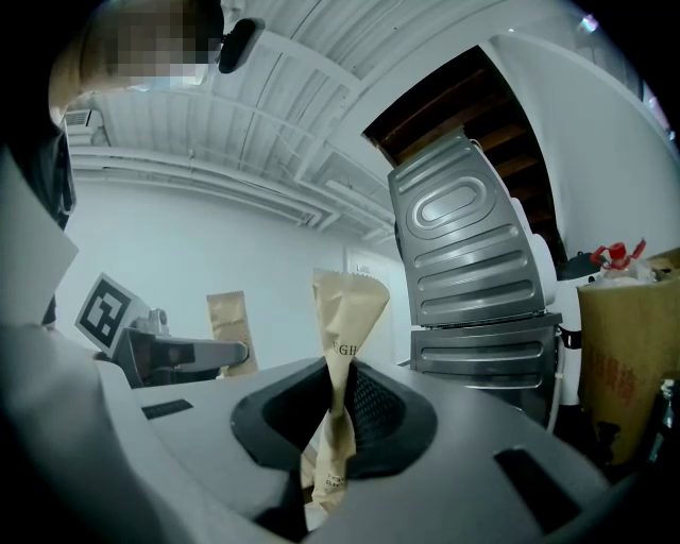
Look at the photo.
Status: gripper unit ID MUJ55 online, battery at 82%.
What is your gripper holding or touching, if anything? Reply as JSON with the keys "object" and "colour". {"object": "paper packet", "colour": "tan"}
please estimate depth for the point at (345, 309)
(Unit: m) 0.08
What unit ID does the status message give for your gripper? The gripper unit ID is MUJ55.
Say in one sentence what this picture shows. A wide-angle view shows a tan paper packet at a gripper in a white-walled room, with ridged grey metal panels and a brown box to the right.
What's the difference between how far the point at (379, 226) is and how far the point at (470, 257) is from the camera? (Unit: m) 2.01
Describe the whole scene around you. I'm in a room with white walls and a white corrugated ceiling with exposed beams and pipes. A tan paper packet with dark lettering is at my gripper, and another tan packet stands to the left near a black-and-white square marker. On the right are stacked grey metal panels with pressed ridges, beside a brown box with a red-topped plastic bag on it.
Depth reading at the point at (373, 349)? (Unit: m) 2.35
